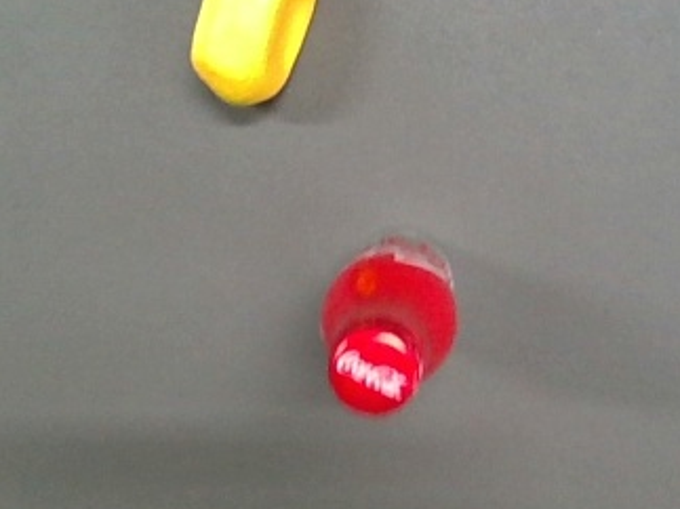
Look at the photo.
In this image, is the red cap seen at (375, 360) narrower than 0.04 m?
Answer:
yes
